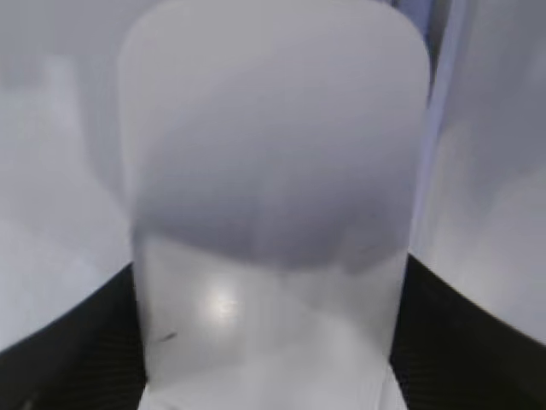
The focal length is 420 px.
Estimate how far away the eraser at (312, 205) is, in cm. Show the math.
Actual size ≈ 6.1 cm
Opposite edges: (130, 205), (412, 205)
Size in pixels = 412 − 130 = 282 px
Depth = focal length × actual size ÷ size in pixels = 420 × 6.1 ÷ 282 = 9.1 cm
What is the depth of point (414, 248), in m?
0.146
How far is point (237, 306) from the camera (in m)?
0.100
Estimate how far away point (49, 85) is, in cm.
10.1
